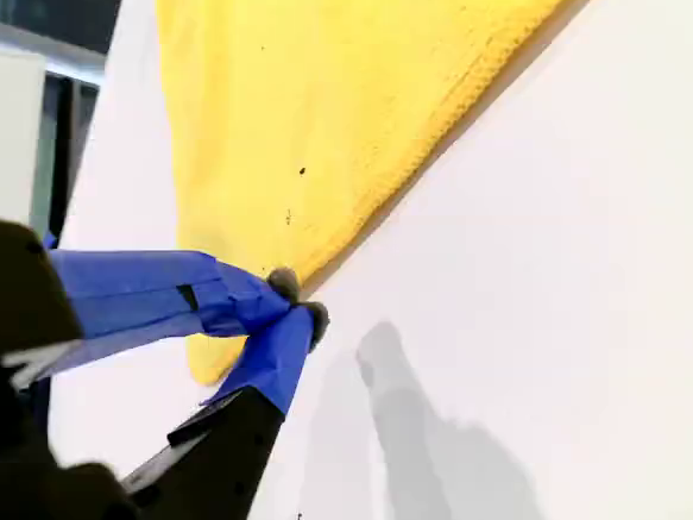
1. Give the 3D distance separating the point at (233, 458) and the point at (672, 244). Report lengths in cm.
It's about 8.5 cm.
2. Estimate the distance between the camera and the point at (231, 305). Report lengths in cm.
Looks like 11.0 cm.
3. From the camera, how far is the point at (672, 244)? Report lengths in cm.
Roughly 9.6 cm from the viewpoint.
